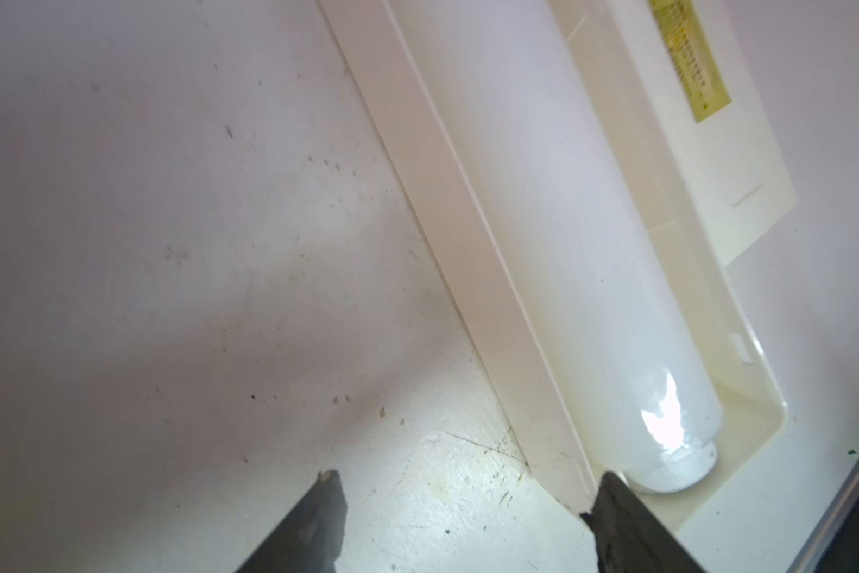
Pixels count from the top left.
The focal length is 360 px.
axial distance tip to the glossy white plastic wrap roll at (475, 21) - 0.075 metres
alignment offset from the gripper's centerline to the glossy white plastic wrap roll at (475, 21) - right: 0.004 metres, up: 0.106 metres
